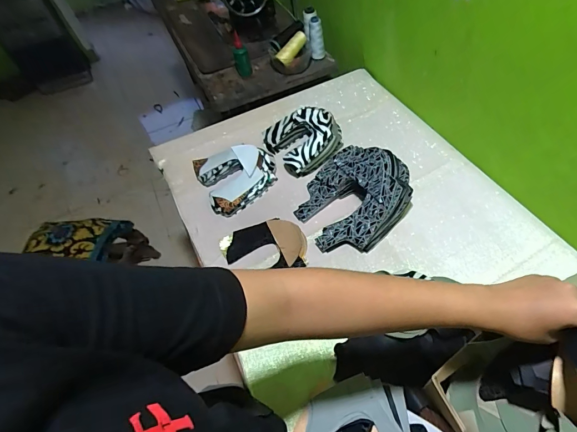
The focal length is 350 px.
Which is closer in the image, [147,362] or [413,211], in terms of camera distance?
[147,362]

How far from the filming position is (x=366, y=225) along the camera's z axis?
2.057 ft

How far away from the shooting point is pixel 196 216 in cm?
74.8

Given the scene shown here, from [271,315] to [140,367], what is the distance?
0.353ft

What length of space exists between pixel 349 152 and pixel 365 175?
0.214ft

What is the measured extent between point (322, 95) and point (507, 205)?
540 millimetres

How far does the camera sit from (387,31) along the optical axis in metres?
0.856

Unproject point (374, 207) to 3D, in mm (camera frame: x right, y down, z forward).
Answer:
(160, -16, 626)

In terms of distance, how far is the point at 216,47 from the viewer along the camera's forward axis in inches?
44.07

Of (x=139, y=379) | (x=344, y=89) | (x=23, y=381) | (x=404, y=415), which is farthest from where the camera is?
(x=344, y=89)

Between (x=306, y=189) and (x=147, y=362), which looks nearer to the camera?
(x=147, y=362)

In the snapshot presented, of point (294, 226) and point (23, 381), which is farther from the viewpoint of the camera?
point (294, 226)

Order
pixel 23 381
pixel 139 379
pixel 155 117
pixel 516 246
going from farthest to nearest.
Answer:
pixel 155 117 → pixel 516 246 → pixel 139 379 → pixel 23 381

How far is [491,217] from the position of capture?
625 millimetres

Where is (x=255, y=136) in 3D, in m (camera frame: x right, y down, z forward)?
(-0.074, -0.192, 0.855)

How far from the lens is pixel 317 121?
791 millimetres

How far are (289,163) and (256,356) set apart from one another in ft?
1.311

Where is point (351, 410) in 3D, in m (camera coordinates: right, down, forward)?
(0.087, 0.261, 0.459)

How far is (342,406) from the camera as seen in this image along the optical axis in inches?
18.39

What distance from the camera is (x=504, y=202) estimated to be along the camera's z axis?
2.109ft

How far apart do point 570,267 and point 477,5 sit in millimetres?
469

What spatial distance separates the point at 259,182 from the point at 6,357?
1.971ft

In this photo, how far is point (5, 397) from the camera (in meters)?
0.158
